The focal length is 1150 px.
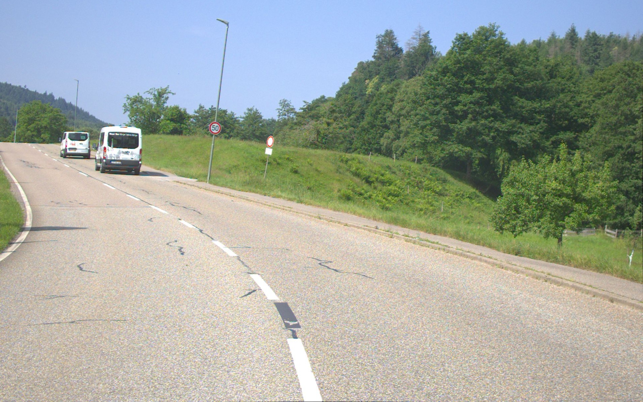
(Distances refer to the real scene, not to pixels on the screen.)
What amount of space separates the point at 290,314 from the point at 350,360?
9.39 ft

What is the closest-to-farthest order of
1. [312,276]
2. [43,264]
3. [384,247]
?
[312,276], [43,264], [384,247]

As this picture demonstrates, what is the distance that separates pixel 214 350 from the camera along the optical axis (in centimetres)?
997

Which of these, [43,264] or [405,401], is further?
[43,264]

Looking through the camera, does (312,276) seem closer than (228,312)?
No

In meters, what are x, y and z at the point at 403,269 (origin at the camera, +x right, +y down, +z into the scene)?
(1.28, 1.09, 17.50)

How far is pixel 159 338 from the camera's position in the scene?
34.8 feet

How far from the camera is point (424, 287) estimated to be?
49.4ft

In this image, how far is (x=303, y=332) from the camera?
1097 centimetres

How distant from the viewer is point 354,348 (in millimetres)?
10191

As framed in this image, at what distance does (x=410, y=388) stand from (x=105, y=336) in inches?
138

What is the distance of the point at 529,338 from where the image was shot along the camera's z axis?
10.8 metres

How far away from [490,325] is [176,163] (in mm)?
58118

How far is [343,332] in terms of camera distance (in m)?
11.0

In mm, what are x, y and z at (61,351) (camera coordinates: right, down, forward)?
(-2221, 1322, 9892)

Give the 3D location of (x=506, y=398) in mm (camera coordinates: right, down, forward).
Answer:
(1303, 1391, 7993)

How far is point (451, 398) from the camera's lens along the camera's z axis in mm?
7891

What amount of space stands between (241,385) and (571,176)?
41.7m

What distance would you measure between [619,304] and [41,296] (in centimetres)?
687

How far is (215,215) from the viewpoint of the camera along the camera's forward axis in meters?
29.8

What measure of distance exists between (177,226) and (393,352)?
16564 millimetres

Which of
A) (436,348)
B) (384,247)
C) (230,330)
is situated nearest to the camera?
(436,348)

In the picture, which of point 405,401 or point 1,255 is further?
point 1,255
